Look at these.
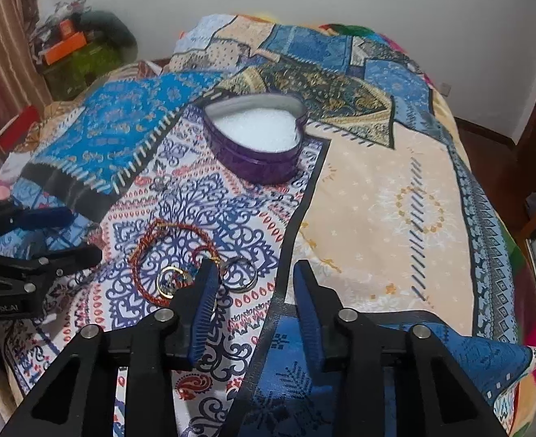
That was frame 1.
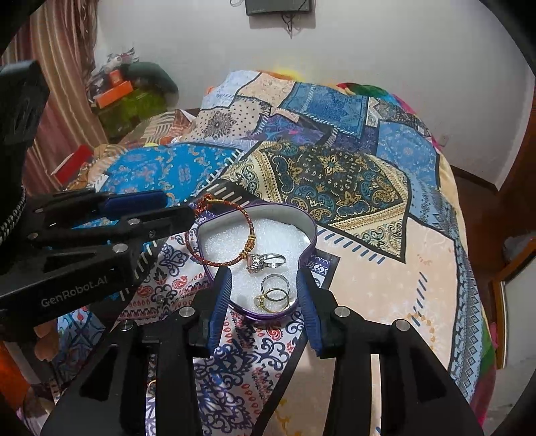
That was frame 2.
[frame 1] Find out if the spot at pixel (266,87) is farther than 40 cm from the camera No.
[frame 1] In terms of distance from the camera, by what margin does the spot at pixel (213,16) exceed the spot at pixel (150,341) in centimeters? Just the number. 55.2
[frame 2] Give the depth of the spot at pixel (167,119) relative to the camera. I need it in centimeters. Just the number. 90.3
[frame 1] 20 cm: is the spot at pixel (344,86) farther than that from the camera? Yes.
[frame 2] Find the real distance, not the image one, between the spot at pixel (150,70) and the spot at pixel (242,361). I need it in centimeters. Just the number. 174.3
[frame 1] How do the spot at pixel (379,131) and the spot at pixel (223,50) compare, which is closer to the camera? spot at pixel (379,131)
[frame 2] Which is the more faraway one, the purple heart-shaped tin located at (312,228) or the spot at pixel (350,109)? spot at pixel (350,109)
